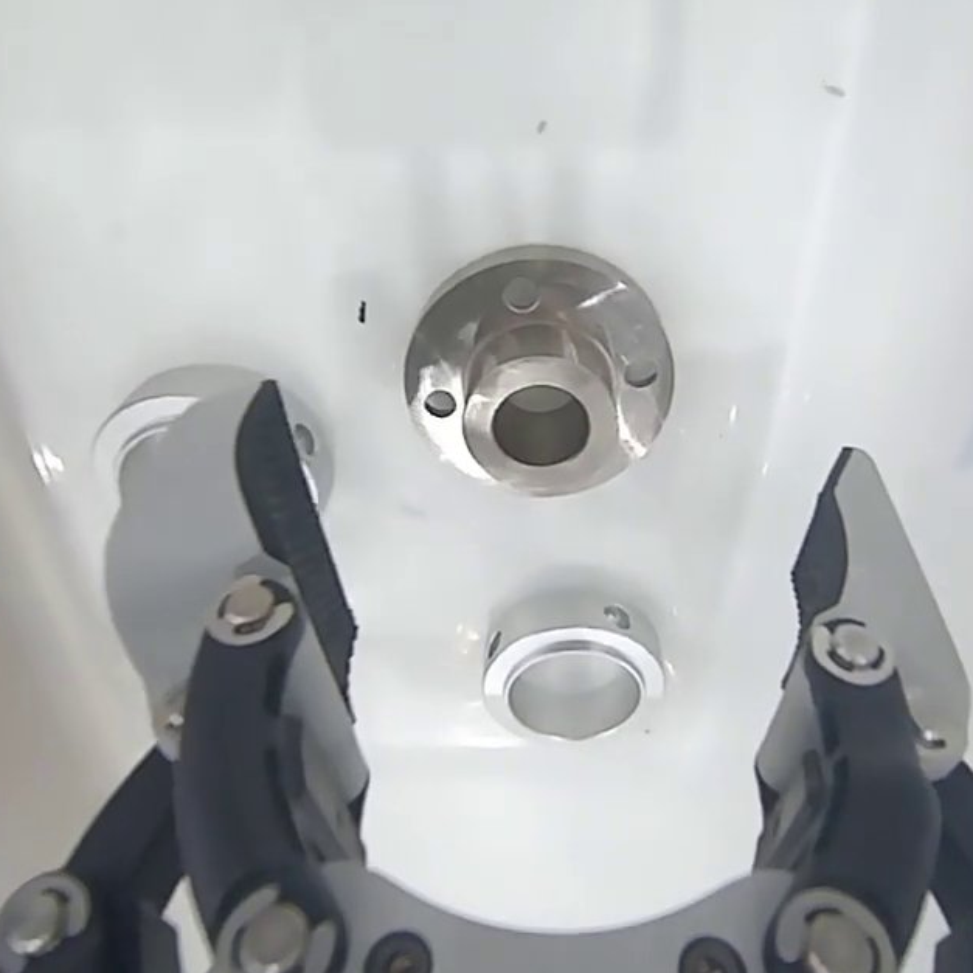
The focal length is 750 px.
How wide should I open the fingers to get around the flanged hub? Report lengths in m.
0.054
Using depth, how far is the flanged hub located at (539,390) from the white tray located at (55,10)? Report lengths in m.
0.108
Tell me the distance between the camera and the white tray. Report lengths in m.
0.124
